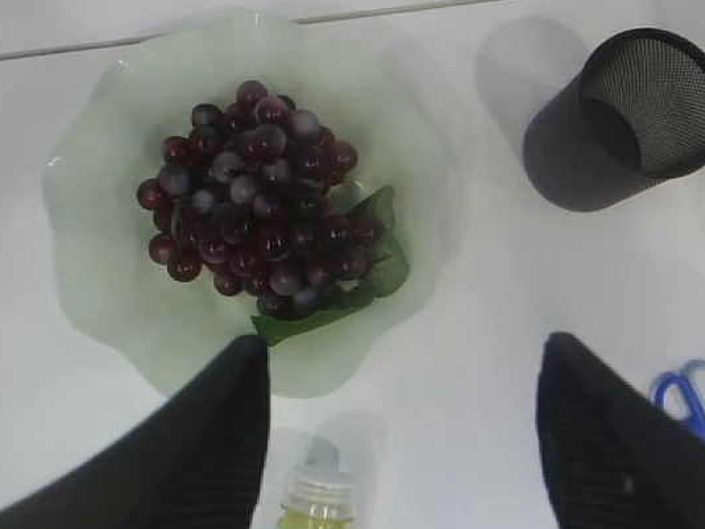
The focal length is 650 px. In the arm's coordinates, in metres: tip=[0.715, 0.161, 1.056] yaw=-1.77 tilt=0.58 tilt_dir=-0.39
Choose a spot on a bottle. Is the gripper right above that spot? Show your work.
Bottle: at (318, 503)
Where the gripper would land: (344, 350)
Error right in the picture ≈ -0.011 m
Error up in the picture ≈ -0.077 m
Picture right, in the arm's axes = (cos(yaw), sin(yaw)) = (cos(-1.77), sin(-1.77)) = (-0.198, -0.980)
Picture up, in the arm's axes = (-sin(yaw), cos(yaw)) = (0.980, -0.198)
Move = error right × picture right + error up × picture up = -0.011 × (-0.198, -0.980) + (-0.077) × (0.980, -0.198) = (-0.073, 0.026) m
New position = tip + move = (0.715, 0.161) + (-0.073, 0.026) = (0.642, 0.187) m
Length of the move = √((-0.073)² + 0.026²) = 0.077 m
Lined up (within 0.02 m)? 0.077 ≥ 0.02, so no
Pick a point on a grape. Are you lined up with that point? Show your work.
Grape: at (153, 197)
Where the gripper would land: (344, 350)
Error right in the picture ≈ -0.109 m
Error up in the picture ≈ 0.084 m
Picture right, in the arm's axes = (cos(yaw), sin(yaw)) = (cos(-1.77), sin(-1.77)) = (-0.198, -0.980)
Picture up, in the arm's axes = (-sin(yaw), cos(yaw)) = (0.980, -0.198)
Move = error right × picture right + error up × picture up = -0.109 × (-0.198, -0.980) + 0.084 × (0.980, -0.198) = (0.104, 0.090) m
New position = tip + move = (0.715, 0.161) + (0.104, 0.090) = (0.819, 0.251) m
Length of the move = √(0.104² + 0.090²) = 0.138 m
Lined up (within 0.02 m)? 0.138 ≥ 0.02, so no
